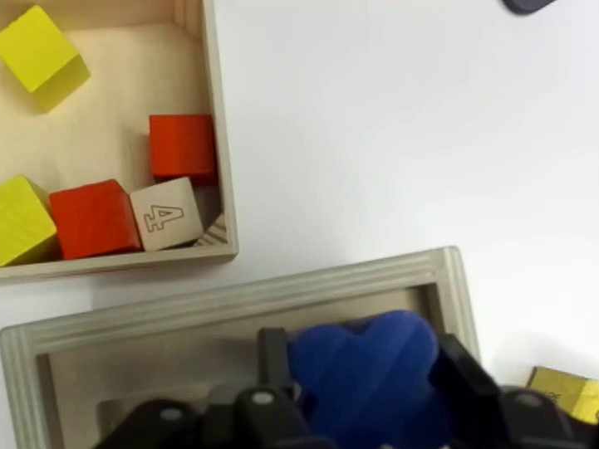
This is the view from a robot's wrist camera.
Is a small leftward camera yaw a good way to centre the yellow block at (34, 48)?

yes

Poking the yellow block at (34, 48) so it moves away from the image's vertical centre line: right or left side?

right

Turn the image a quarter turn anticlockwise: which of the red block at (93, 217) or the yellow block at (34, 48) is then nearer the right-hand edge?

the red block

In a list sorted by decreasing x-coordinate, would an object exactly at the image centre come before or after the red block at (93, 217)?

before

